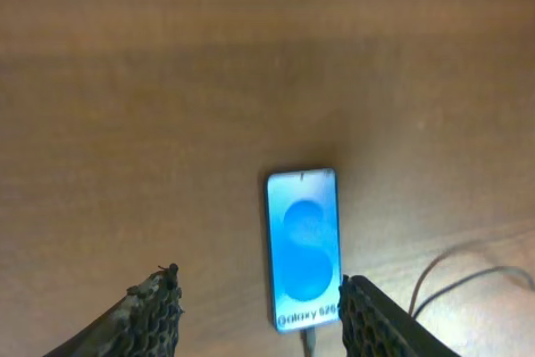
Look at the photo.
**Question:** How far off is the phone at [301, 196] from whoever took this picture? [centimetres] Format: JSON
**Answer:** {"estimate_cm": 36.0}

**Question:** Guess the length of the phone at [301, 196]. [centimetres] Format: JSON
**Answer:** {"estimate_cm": 15.7}

